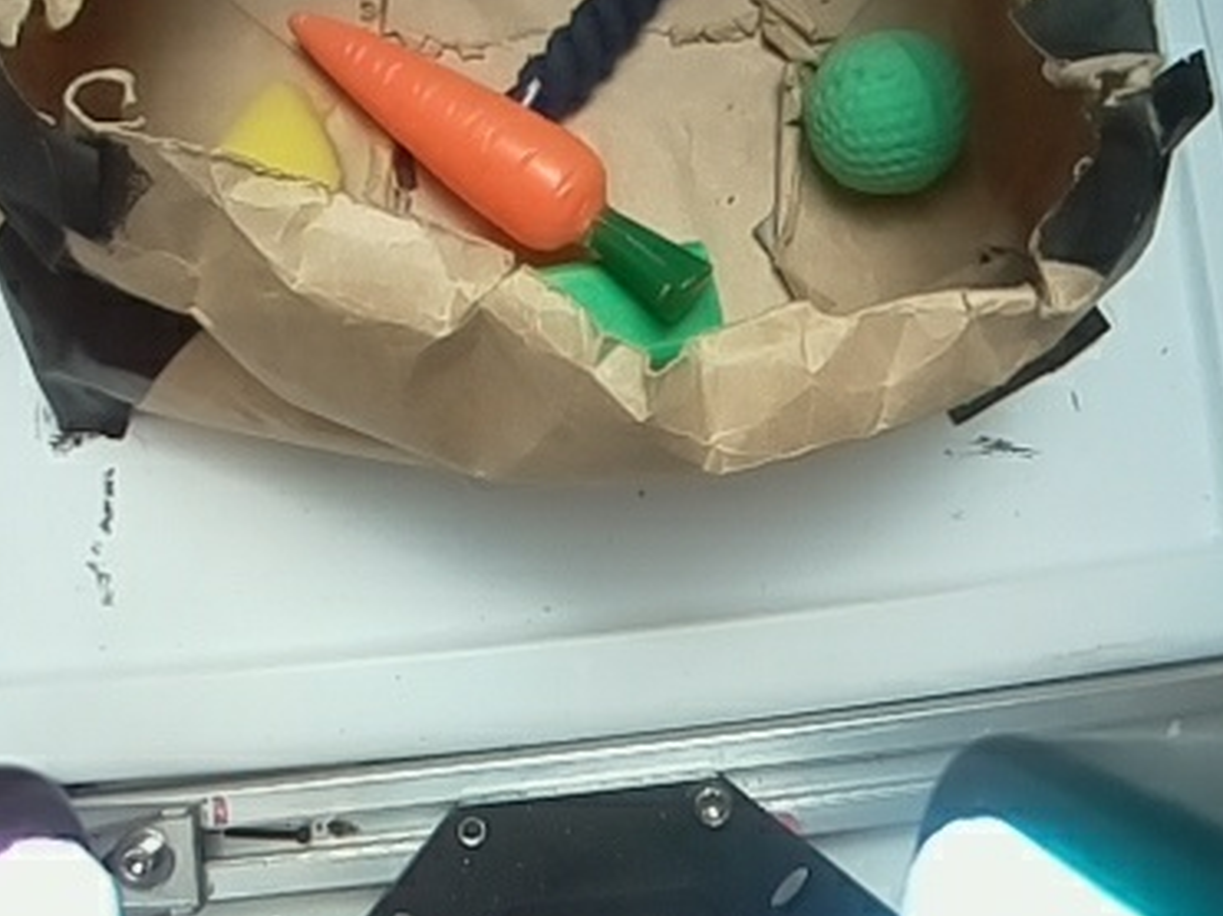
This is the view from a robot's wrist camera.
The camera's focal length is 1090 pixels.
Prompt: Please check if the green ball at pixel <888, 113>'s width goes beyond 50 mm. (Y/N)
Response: N

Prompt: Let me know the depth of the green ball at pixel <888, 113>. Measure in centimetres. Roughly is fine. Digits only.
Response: 26

